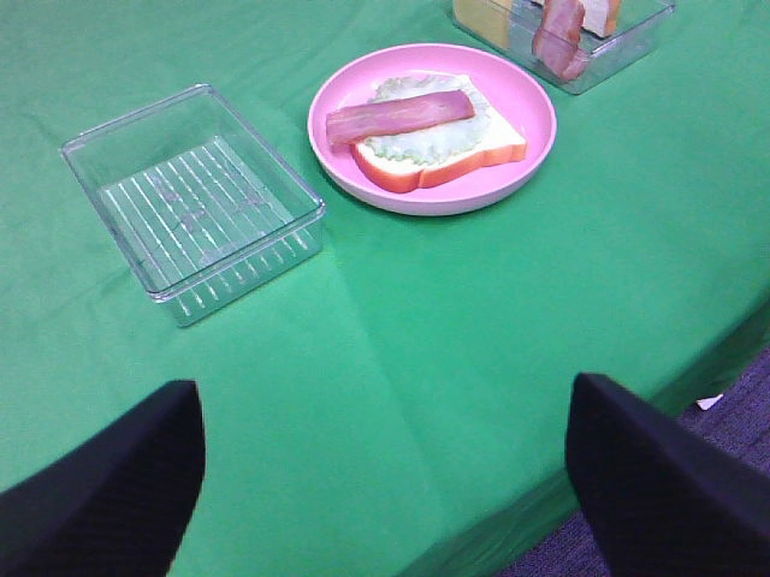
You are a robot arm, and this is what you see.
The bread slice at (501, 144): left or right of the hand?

Going by the photo, right.

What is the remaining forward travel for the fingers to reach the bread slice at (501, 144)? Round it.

39 centimeters more.

